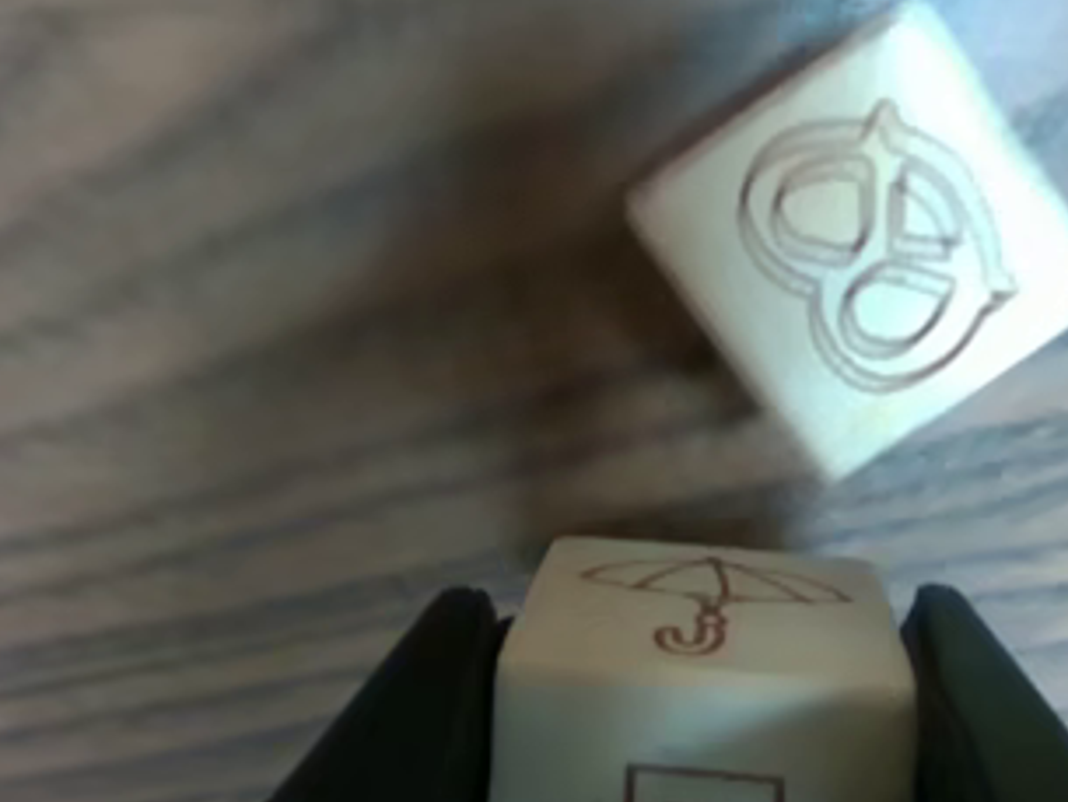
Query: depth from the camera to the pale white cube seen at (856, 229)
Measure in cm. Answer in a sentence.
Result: The distance between the lens and the pale white cube seen at (856, 229) is 9.4 cm.
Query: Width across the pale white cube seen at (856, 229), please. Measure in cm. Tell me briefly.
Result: The pale white cube seen at (856, 229) measures 3.0 cm across.
